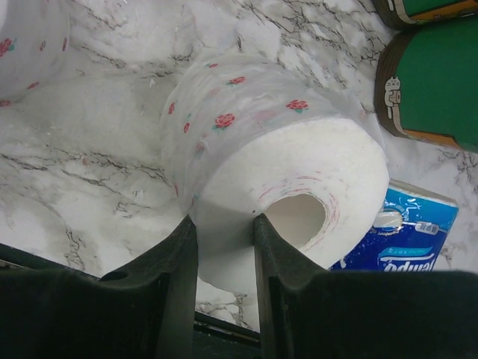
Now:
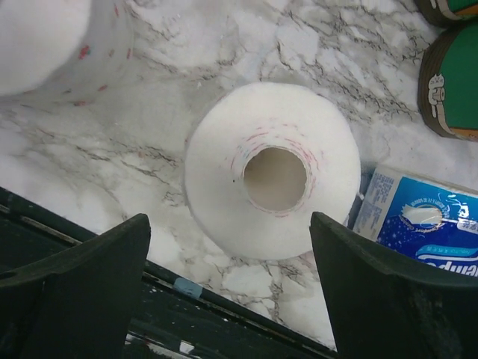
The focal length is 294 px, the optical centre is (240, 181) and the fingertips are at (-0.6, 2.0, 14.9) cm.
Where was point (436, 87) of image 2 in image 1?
[392, 89]
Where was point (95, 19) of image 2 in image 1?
[18, 7]
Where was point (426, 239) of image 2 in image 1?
[388, 242]
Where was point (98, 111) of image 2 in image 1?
[28, 112]
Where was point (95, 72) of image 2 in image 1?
[22, 69]
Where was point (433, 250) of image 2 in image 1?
[394, 252]
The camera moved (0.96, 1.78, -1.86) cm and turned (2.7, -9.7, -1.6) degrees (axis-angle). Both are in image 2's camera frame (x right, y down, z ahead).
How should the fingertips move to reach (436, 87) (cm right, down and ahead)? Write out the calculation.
Match in image 1: (392, 89)
Lens distortion: small
Without the rotation = (392, 89) rotated by (-2.7, 9.7, 1.6) degrees = (462, 100)
Disparity in x = 462 - 436 = 26 px
Pixels from centre = 462 - 240 = 222 px
Depth = (focal length * move right - pixels from centre * move ahead) / disparity = (294 * 0.96 - 222 * (-1.86)) / 26 = (282.24 - (-412.92)) / 26 = 695.16 / 26 = 26.7 cm
Right of the camera ~ 18.0 cm
Down from the camera ~ -8.6 cm
From the fingertips = (right, down, depth) - fingertips = (18.0, -8.6, 26.7) - (-0.6, 2.0, 14.9) = (18.6, -10.6, 11.8) cm
Between the fingers? no
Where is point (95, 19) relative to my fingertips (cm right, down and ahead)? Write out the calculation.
Match in image 1: (18, 7)
Lens distortion: small
Without the rotation = (18, 7) rotated by (-2.7, 9.7, 1.6) degrees = (96, 36)
Disparity in y = 36 - 19 = 17 px
Pixels from centre = 36 - 181 = -145 px
Depth = (focal length * move down - pixels from centre * move ahead) / disparity = (294 * 1.78 - (-145) * (-1.86)) / 17 = (523.32 - 269.7) / 17 = 253.62 / 17 = 14.9 cm
Right of the camera ~ -7.5 cm
Down from the camera ~ -8.3 cm
From the fingertips = (right, down, depth) - fingertips = (-7.5, -8.3, 14.9) - (-0.6, 2.0, 14.9) = (-6.9, -10.3, 0.0) cm
Between the fingers? no
